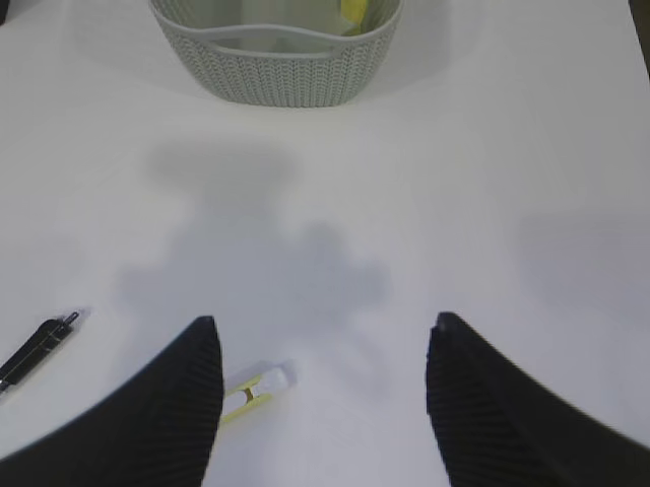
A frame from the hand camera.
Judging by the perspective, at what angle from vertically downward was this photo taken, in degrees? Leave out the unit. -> 16
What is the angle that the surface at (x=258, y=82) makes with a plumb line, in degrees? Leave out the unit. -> 10
